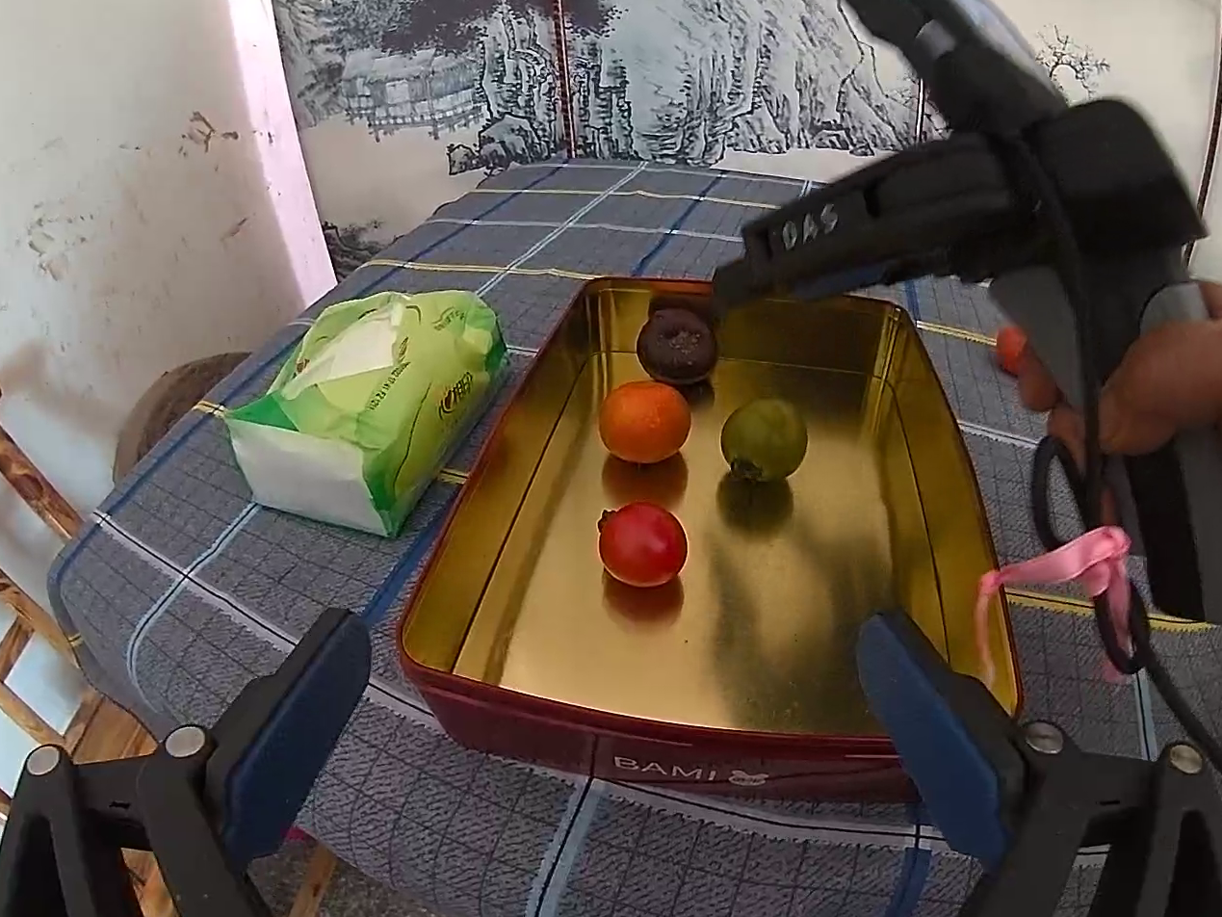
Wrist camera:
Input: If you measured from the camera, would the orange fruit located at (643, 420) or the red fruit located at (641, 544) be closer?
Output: the red fruit
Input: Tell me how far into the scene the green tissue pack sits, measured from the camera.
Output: around 223mm
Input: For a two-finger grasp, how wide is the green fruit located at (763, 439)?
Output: around 36mm
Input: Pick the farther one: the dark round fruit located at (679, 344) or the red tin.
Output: the dark round fruit
